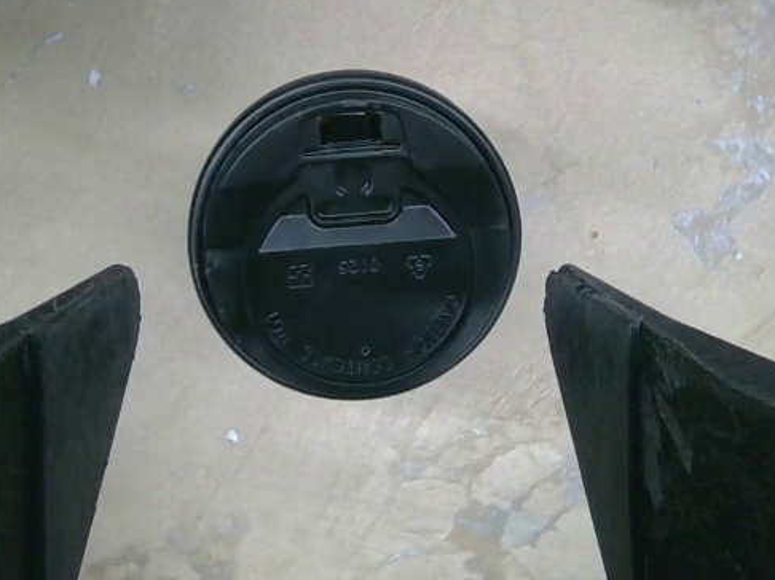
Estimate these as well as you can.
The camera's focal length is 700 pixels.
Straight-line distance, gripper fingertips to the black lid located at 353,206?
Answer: 2.9 cm
